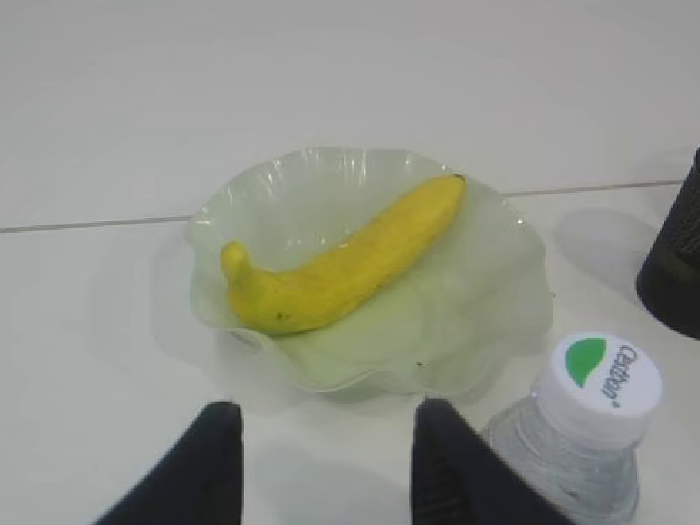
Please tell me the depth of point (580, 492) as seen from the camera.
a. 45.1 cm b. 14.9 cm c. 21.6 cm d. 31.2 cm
c.
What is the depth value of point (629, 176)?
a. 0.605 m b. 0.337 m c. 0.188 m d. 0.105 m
a.
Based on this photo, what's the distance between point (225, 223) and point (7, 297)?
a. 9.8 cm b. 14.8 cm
b.
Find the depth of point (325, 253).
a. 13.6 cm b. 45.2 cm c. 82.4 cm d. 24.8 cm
b.
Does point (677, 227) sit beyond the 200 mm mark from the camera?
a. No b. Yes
b.
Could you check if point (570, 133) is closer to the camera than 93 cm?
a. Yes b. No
a.
